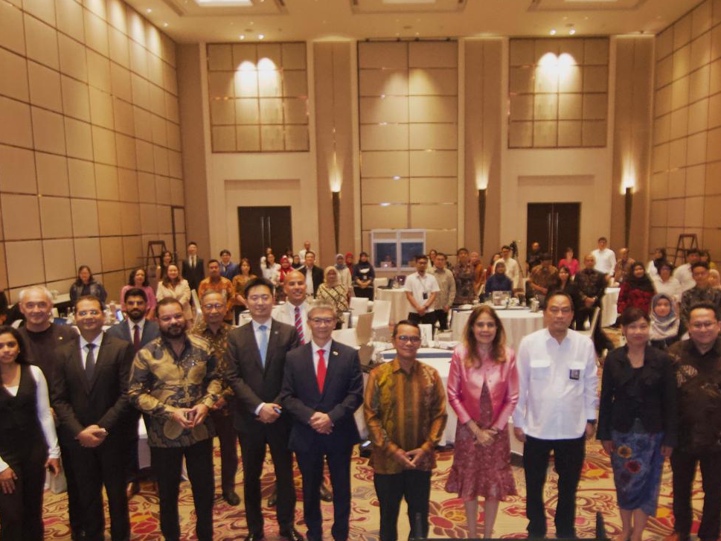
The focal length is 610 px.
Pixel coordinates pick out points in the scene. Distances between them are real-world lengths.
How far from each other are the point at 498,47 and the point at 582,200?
16.1 ft

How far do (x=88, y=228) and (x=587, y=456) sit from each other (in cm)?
1067

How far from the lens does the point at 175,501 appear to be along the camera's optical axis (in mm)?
3705

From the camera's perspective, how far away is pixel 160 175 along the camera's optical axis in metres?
16.4

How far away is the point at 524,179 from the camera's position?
17.7 m

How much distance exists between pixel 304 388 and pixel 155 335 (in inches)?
70.2

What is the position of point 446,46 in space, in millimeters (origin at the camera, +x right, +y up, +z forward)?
(2435, 6228, 17508)

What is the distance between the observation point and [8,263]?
1029cm

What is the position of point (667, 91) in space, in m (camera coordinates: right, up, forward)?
(8.11, 4.69, 16.07)

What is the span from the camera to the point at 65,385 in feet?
11.8

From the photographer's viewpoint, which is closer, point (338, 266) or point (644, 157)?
point (338, 266)

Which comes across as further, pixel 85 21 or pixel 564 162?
pixel 564 162

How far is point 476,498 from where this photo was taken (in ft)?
11.9

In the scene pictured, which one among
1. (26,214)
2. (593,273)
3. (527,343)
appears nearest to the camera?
(527,343)

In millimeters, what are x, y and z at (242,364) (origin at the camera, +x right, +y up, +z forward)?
(-729, -591, 3840)

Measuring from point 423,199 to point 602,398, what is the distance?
14575 mm

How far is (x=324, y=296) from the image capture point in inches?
286

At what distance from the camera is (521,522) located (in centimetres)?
425

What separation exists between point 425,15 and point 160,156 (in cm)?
762

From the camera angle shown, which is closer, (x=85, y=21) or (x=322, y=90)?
(x=85, y=21)

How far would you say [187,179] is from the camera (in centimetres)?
1809

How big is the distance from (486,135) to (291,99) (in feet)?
18.4

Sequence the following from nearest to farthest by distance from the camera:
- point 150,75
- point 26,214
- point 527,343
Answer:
point 527,343
point 26,214
point 150,75
